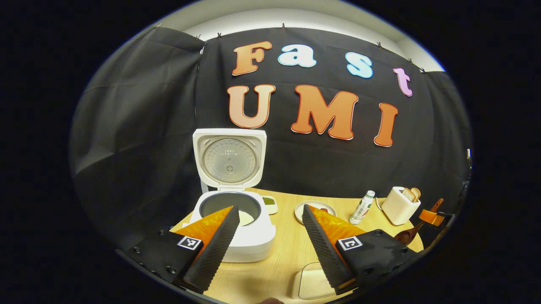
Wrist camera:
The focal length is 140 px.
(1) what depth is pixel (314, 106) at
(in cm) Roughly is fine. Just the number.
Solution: 64
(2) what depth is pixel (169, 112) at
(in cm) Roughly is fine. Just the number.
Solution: 62
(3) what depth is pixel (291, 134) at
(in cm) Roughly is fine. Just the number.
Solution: 72
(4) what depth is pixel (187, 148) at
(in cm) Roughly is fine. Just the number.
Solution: 84
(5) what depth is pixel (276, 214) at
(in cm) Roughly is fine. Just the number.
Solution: 56
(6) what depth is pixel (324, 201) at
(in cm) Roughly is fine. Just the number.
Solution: 66
